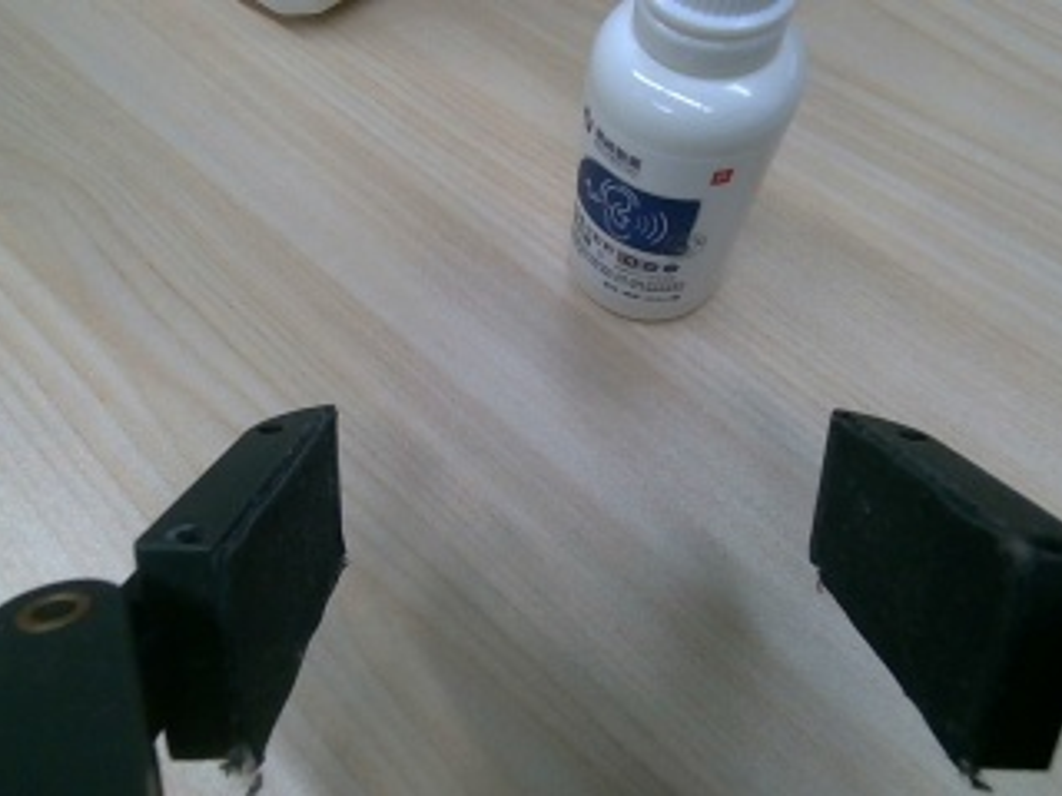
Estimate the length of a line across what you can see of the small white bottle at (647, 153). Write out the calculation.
Real size ≈ 2.7 cm
Endpoints: (582, 147), (767, 165)
Size in the image = sqrt((767 - 582)^2 + (165 - 147)^2) = 186 px
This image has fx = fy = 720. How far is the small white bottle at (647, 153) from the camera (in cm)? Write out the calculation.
Depth = focal length * real size / size in the image = 720 * 2.7 / 186 = 10.5 cm
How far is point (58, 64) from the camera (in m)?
0.167
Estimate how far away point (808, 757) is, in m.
0.109
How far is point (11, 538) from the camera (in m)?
0.122
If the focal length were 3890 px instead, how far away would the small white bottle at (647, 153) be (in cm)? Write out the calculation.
Depth = focal length * real size / size in the image = 3890 * 2.7 / 186 = 56.5 cm
